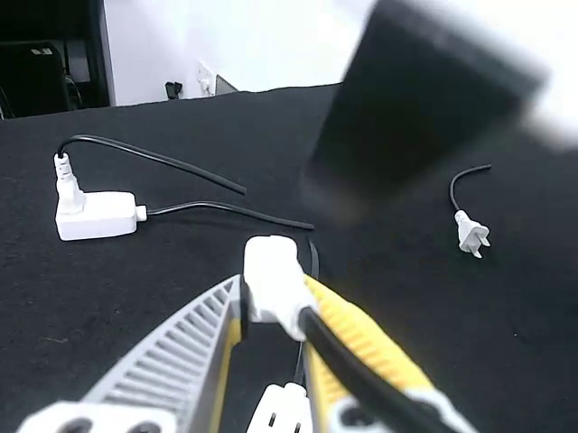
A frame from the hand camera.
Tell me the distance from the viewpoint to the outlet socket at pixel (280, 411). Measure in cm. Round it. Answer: Somewhere near 20 cm.
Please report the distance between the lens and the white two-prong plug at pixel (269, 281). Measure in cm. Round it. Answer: Somewhere near 12 cm.
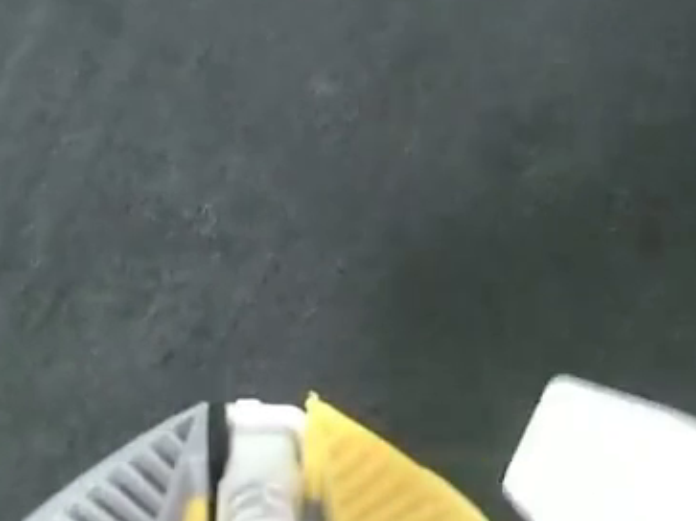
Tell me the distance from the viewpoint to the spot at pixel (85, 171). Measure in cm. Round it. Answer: Somewhere near 17 cm.
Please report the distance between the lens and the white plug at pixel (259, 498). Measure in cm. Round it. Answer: Somewhere near 12 cm.
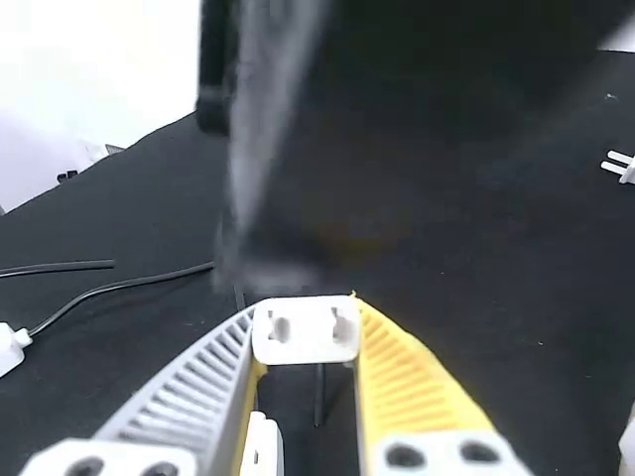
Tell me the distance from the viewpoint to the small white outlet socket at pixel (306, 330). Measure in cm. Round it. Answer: Somewhere near 11 cm.
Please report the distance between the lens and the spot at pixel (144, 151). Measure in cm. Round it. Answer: Somewhere near 49 cm.
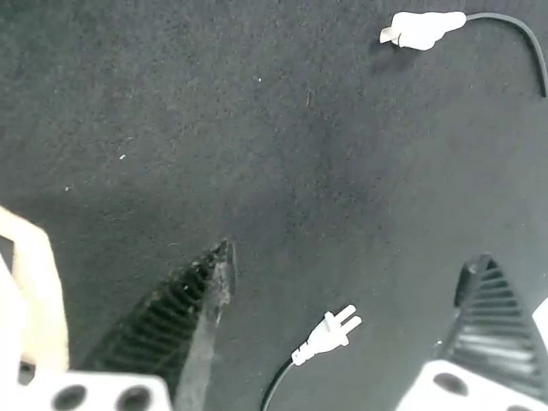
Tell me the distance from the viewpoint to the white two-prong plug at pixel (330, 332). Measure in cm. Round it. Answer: Somewhere near 27 cm.
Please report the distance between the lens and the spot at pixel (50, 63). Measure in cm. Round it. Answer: Somewhere near 14 cm.
